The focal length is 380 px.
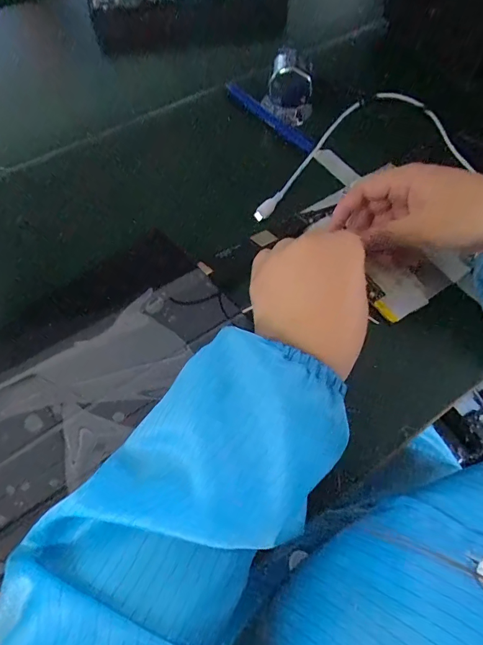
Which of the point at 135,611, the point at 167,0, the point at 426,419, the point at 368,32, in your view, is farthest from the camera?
the point at 167,0

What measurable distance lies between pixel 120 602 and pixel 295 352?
0.439 feet

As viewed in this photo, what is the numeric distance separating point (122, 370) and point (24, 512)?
9.4 cm

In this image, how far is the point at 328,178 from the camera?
383 millimetres

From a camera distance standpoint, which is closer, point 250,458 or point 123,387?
point 250,458

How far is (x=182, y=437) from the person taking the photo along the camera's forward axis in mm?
184

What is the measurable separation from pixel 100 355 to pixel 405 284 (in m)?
0.241

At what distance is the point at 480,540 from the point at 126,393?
0.200 m

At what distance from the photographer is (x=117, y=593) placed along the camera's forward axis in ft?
0.522

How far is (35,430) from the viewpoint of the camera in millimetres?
234

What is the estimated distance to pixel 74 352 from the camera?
0.865ft

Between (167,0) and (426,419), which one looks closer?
(426,419)

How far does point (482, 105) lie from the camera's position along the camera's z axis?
1.202 feet

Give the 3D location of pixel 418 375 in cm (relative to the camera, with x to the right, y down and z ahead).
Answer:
(13.3, 3.9, 28.9)

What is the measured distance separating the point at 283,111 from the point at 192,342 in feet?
0.955

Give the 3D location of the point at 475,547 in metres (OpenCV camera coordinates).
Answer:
(0.100, 0.096, 0.164)

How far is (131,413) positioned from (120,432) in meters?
0.013

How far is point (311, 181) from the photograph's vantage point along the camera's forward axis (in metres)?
0.406

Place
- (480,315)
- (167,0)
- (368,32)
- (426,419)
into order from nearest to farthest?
(426,419)
(480,315)
(368,32)
(167,0)

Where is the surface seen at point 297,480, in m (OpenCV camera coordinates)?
(0.026, 0.074, 0.181)

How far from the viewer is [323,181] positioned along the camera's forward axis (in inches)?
15.41

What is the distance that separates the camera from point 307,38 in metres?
0.611

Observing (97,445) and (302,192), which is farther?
(302,192)
